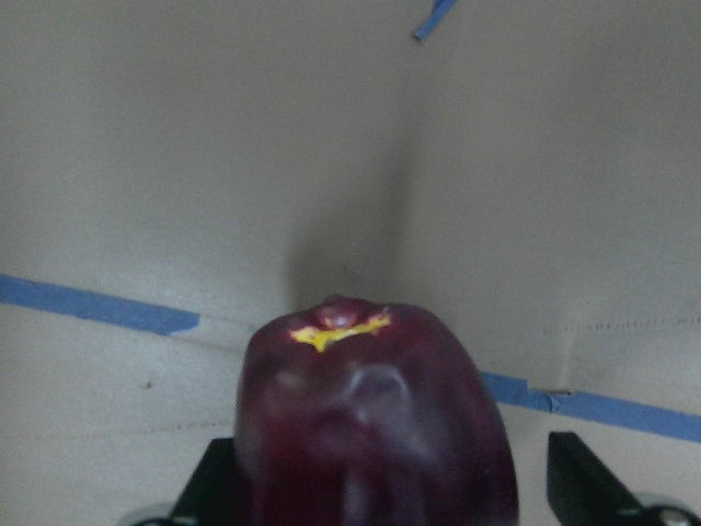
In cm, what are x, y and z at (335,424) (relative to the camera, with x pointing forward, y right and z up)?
(12.3, -0.4, -3.9)

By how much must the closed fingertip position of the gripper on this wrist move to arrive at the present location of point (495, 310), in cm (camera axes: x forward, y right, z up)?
(0.2, 3.4, 4.2)

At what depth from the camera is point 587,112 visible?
5.78 inches

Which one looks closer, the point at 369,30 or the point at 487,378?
the point at 369,30

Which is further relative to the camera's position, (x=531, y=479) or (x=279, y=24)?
(x=531, y=479)

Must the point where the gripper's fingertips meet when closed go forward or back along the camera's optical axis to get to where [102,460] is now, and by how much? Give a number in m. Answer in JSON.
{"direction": "forward", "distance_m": 0.020}

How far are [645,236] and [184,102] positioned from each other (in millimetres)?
144

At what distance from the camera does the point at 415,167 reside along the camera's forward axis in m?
0.15

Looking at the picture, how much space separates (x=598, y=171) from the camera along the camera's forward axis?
0.15 metres

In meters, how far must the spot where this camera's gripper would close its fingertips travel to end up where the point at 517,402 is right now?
0.05

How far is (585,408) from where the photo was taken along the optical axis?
170 millimetres

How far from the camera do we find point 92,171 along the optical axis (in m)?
0.15

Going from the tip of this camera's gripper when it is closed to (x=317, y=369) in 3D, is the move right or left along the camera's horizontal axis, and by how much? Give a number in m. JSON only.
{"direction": "left", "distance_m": 0.021}

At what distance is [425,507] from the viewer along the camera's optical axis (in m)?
0.12

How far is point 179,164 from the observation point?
0.15 m

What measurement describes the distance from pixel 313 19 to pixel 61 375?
141 mm

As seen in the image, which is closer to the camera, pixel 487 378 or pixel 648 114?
pixel 648 114

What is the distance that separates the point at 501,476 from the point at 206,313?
10.0cm

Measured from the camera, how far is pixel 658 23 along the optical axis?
14.0 centimetres

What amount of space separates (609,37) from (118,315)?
0.17 metres

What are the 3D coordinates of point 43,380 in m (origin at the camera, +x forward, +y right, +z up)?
(0.173, -0.106, -0.040)

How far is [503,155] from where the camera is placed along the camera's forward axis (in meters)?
0.15

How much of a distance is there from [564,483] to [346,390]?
64 mm

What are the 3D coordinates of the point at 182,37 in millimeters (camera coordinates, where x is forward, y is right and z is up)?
(145, -49, 64)

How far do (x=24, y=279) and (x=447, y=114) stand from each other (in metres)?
0.14
